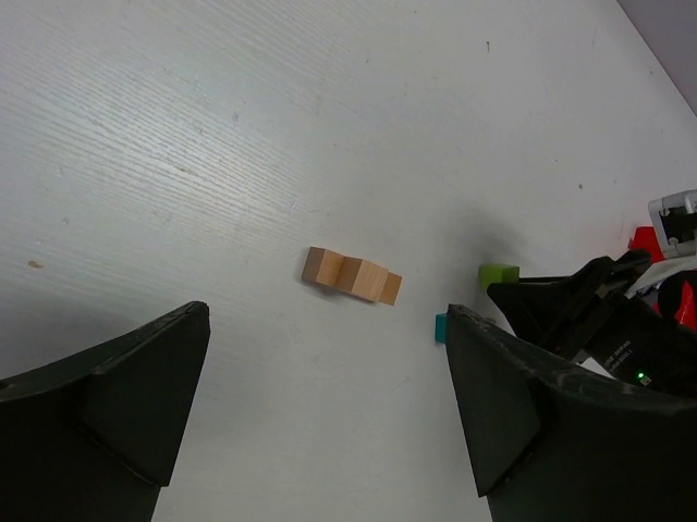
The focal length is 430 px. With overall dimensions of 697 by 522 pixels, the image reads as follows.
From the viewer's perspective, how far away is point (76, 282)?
0.835 feet

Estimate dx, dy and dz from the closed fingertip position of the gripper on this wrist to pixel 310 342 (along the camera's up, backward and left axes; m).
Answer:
(-0.044, -0.189, 0.018)

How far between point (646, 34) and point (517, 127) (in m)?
0.263

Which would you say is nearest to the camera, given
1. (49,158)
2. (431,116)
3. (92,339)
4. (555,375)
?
(555,375)

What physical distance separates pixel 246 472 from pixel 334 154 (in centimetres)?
25.2

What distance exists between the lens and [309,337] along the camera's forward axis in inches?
13.28

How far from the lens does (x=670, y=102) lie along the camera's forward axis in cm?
57.6

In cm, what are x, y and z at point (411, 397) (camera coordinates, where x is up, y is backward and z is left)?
(-12.3, -39.7, -6.6)

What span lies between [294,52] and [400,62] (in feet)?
0.313

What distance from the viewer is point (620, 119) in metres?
0.521

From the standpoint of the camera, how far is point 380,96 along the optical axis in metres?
0.347

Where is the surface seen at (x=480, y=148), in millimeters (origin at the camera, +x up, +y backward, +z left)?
(112, -408, -135)

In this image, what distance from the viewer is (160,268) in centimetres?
27.7

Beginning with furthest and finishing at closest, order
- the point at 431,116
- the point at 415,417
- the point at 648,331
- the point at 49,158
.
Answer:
the point at 415,417
the point at 431,116
the point at 648,331
the point at 49,158

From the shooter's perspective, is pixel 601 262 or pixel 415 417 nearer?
pixel 601 262

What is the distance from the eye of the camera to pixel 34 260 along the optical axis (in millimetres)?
243

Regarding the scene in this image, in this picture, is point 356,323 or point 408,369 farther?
point 408,369

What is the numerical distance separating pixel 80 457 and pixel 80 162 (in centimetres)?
22.2

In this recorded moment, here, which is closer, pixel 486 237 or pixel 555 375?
pixel 555 375

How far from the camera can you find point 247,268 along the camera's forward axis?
307mm

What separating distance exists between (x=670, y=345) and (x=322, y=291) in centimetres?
24.3

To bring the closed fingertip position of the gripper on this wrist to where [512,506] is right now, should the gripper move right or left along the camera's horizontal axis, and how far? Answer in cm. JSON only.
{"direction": "right", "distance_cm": 4.2}

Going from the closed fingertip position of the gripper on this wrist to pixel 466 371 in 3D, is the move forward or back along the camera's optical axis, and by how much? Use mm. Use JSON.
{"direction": "back", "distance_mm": 27}

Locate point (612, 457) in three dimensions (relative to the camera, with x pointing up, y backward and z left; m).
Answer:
(-0.026, -0.057, -0.036)

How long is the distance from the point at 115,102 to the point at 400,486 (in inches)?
15.37

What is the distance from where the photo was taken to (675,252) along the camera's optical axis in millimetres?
278

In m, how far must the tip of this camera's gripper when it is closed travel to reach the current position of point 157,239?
0.172
